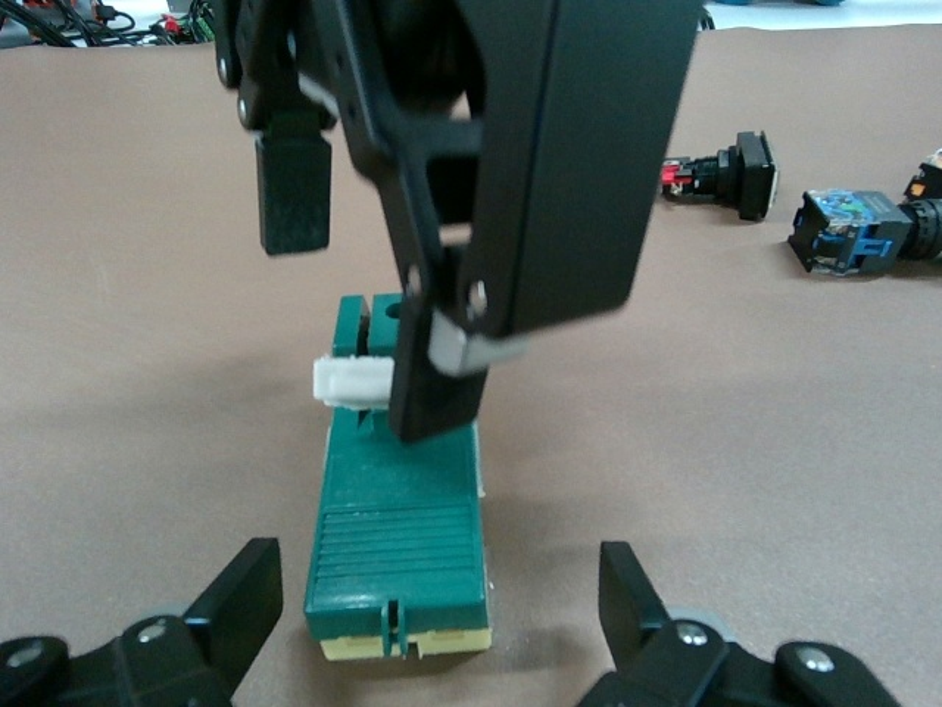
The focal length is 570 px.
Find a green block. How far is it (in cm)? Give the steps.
Location: (398, 581)
Endpoints: (315, 535), (480, 525)
Size in the image = sqrt((480 - 315)^2 + (535 - 525)^2) = 165 px
Physical size: about 4.1 cm
Depth = focal length * physical size / size in the image = 570 * 4.1 / 165 = 14.2 cm
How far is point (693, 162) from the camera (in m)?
0.338
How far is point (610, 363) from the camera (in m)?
0.239
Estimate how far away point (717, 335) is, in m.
0.252
